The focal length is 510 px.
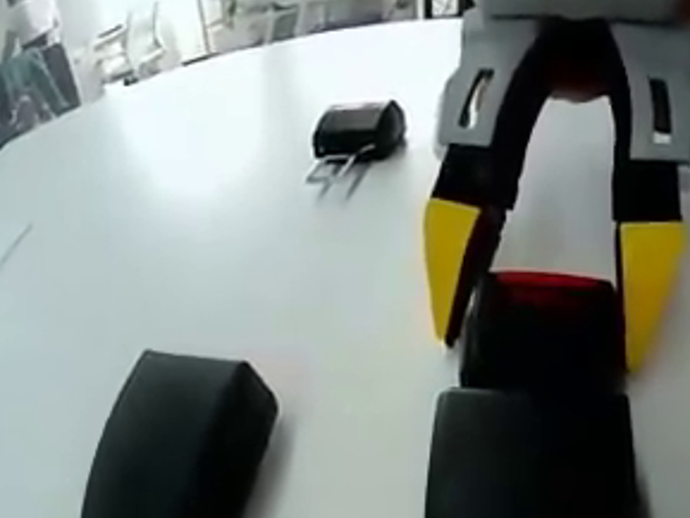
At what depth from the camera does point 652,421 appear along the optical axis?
5.08 inches

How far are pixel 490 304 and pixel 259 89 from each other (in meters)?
0.42

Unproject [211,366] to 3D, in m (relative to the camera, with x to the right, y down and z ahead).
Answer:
(-0.043, 0.031, 0.154)

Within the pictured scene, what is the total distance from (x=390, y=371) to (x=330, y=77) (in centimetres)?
37.4

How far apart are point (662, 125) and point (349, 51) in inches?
18.40

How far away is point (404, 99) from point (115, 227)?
0.23 metres

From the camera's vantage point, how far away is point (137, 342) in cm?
22.3

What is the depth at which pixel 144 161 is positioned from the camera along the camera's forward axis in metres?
0.42

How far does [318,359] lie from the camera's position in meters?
0.18

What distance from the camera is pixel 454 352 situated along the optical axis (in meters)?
0.17

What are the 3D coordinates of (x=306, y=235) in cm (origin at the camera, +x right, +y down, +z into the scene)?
(-1.9, -1.2, 25.3)

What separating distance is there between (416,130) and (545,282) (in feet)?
0.67

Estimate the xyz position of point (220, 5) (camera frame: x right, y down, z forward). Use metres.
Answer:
(-1.252, -2.188, 4.012)

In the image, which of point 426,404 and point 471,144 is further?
point 471,144

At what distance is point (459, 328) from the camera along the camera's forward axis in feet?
0.57

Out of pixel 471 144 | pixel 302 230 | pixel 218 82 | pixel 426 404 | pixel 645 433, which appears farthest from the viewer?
pixel 218 82

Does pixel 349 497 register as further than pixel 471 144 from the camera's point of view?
No

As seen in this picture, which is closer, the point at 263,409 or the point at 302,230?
the point at 263,409

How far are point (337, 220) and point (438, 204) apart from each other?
8.9 centimetres

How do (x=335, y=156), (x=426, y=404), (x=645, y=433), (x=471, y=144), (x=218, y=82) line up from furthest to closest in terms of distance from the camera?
(x=218, y=82)
(x=335, y=156)
(x=471, y=144)
(x=426, y=404)
(x=645, y=433)

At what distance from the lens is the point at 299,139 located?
0.36 meters

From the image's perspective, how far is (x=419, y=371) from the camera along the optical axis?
0.17 meters

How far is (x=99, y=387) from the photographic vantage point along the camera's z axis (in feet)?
0.68
